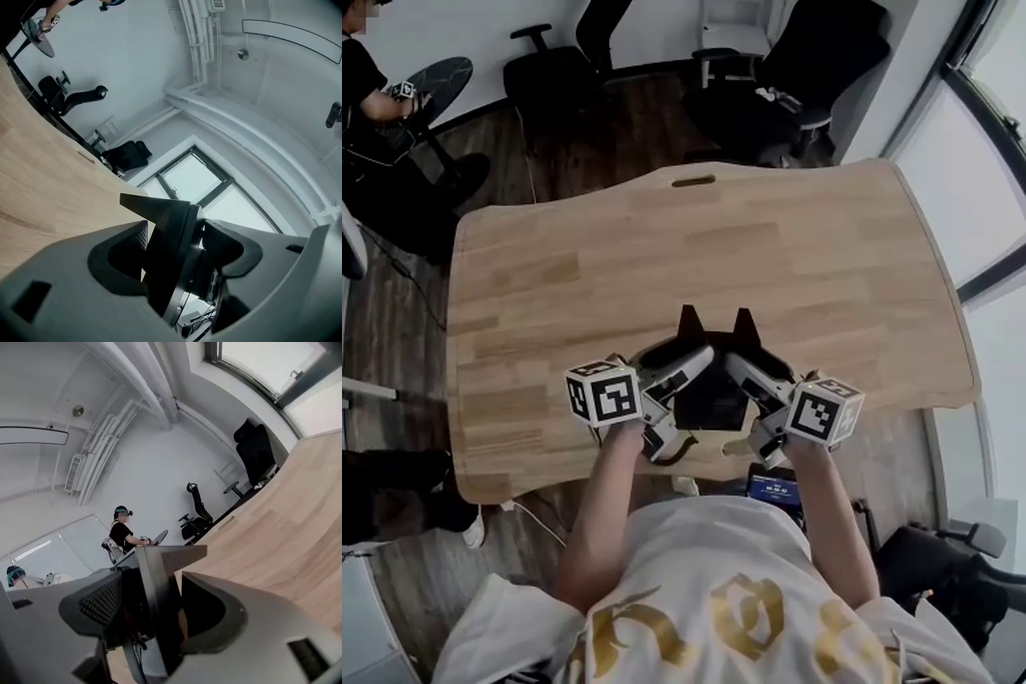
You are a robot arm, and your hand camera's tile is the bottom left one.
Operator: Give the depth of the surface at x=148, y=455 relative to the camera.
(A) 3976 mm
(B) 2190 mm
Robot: B
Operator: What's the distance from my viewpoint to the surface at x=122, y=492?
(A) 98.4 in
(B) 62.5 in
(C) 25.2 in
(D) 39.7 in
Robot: A
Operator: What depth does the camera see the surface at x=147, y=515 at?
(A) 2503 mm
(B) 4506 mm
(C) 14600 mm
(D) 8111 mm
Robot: A
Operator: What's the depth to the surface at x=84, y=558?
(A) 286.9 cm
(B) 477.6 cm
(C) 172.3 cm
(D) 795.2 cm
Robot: C
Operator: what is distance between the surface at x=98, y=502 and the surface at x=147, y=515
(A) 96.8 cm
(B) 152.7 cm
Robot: B
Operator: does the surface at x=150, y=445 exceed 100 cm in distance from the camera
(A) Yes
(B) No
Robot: A
